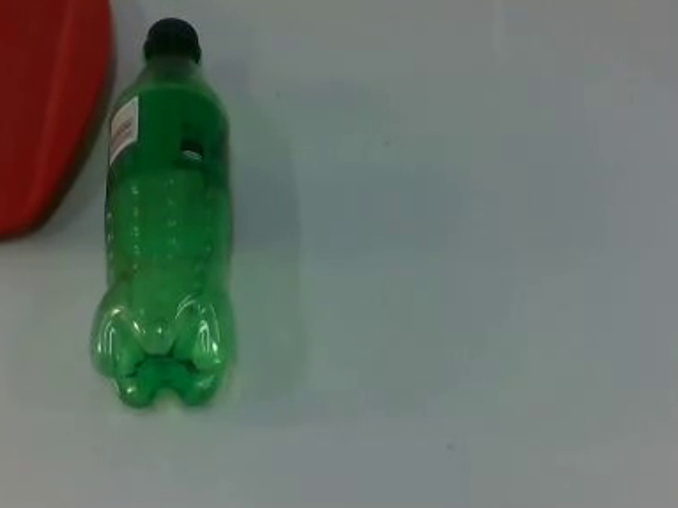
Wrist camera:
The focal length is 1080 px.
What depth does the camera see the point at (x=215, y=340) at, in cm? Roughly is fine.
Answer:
Maybe 46cm.
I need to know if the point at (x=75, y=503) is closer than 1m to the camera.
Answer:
Yes.
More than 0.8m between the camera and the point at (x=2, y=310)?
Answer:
No.
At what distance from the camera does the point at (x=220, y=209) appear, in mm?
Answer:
500mm, roughly.
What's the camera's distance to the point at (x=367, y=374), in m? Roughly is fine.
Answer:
0.49m from the camera.
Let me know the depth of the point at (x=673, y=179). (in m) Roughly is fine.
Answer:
About 0.58m.
